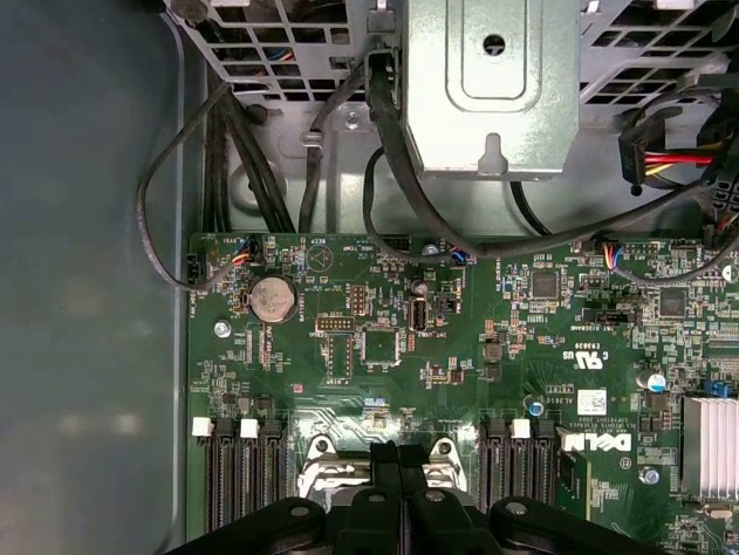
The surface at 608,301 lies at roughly 0.209 meters from the camera.
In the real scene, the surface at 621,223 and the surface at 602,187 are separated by 0.034 meters, point to point.
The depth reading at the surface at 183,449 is 0.208 meters.
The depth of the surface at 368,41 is 0.162 meters.
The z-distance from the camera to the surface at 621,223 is 0.196 meters.
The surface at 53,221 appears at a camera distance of 0.128 meters.
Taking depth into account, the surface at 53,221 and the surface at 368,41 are 0.116 meters apart.
